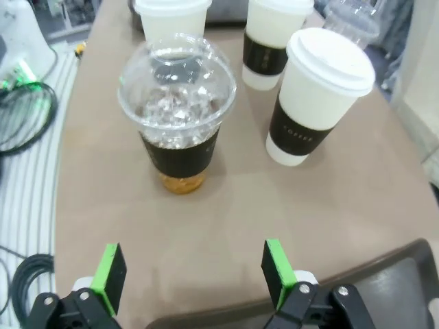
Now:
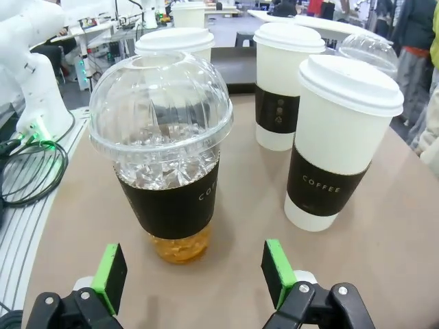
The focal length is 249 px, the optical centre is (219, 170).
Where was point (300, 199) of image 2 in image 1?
[279, 142]
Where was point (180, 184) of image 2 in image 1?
[195, 143]
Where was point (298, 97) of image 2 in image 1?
[283, 50]
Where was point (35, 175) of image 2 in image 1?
[25, 119]
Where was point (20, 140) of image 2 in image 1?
[6, 86]
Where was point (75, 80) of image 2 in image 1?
[46, 7]
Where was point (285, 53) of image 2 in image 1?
[276, 12]
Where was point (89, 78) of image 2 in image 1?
[61, 4]
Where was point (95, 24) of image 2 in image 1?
out of view
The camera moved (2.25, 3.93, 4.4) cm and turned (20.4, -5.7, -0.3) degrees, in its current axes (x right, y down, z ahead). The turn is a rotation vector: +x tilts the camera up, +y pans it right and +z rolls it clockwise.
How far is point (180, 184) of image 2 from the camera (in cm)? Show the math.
Same point in image 1: (195, 143)
Lens distortion: small
Corrected for the turn = (195, 143) rotated by (-20.4, 5.7, 0.3) degrees = (220, 233)
Disparity in y = 233 − 184 = 49 px
Pixels from centre = 233 − 170 = 63 px
Depth = (focal length × move down − pixels from centre × move ahead) ÷ disparity = (249 × 3.93 − 63 × 4.4) ÷ 49 = (978.57 − 277.2) ÷ 49 = 701.37 ÷ 49 = 14.3 cm
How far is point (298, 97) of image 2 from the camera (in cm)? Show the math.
Same point in image 1: (283, 50)
Lens distortion: too large to triangulate
Depth ≈ 28.7 cm
